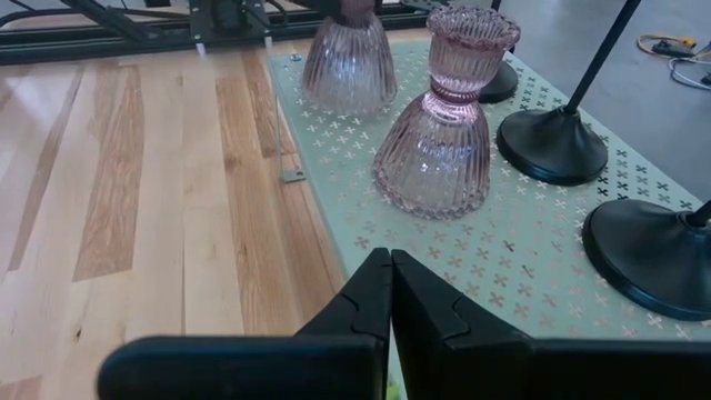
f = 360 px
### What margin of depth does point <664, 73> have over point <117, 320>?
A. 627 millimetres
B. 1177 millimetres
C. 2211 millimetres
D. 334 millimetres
C

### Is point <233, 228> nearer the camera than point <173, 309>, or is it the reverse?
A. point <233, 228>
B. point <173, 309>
B

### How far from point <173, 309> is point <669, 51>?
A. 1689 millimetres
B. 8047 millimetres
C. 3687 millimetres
C

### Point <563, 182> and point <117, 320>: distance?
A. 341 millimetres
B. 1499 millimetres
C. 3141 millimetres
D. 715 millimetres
A

